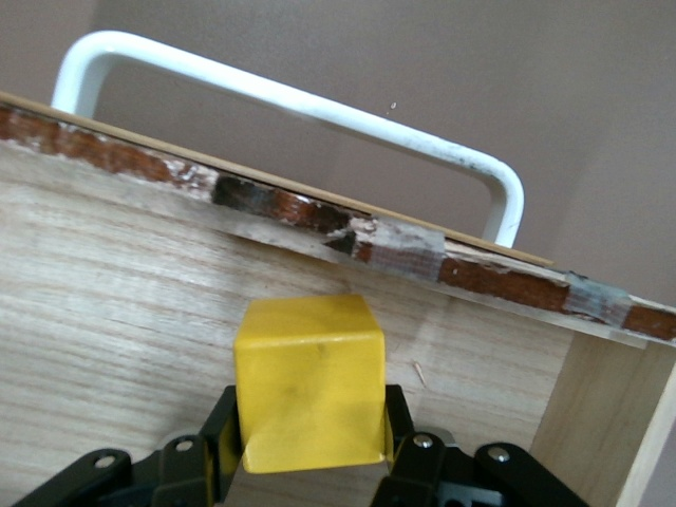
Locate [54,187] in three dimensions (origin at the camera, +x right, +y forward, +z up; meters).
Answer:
(-0.114, 0.161, 0.027)

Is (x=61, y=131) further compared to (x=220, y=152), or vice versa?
(x=220, y=152)

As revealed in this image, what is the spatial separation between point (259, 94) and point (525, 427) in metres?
0.20

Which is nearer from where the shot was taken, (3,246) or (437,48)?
(3,246)

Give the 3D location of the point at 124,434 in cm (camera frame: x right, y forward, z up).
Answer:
(-9.7, 18.2, -8.0)

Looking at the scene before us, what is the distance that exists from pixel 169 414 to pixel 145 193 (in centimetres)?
11.3

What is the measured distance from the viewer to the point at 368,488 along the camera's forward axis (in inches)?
7.70

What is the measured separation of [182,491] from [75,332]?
0.377 ft

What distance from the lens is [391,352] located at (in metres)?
0.19

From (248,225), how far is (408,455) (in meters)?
0.08

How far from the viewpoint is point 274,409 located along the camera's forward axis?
0.13m

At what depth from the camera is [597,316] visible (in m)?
0.12

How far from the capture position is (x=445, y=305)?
7.29 inches

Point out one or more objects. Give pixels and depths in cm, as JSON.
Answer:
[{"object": "yellow block", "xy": [308, 396], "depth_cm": 13.0}]

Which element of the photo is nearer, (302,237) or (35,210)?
(302,237)

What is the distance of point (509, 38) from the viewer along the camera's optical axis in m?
0.28

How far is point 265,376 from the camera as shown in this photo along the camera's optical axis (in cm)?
12.7

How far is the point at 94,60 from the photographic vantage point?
13.0 centimetres
